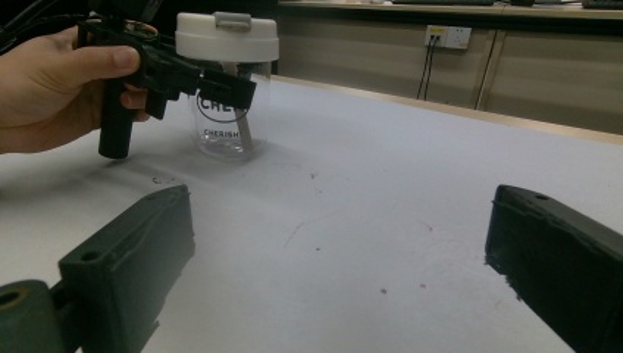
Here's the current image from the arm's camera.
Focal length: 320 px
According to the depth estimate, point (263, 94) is 28.2 cm from the camera.
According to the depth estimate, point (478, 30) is 125.7 cm from the camera.
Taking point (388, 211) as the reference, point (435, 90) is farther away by 121.5 cm.
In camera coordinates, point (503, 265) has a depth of 8.4 cm.
